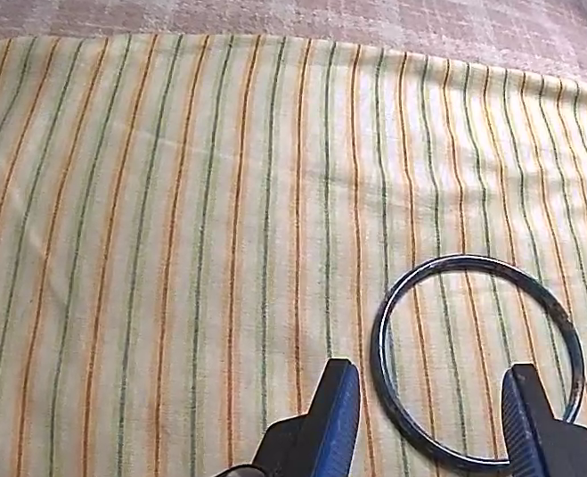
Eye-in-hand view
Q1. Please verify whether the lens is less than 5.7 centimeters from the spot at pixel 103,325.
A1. No.

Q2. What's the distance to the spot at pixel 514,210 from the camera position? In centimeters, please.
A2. Close to 18.5 centimeters.

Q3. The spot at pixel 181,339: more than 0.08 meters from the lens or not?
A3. Yes.

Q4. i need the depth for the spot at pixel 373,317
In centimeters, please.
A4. It's 15.6 centimeters away.

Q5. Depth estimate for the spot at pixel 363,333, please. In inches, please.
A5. That's 6.0 inches.

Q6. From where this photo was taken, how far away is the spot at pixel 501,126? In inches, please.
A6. I'd say 8.0 inches.

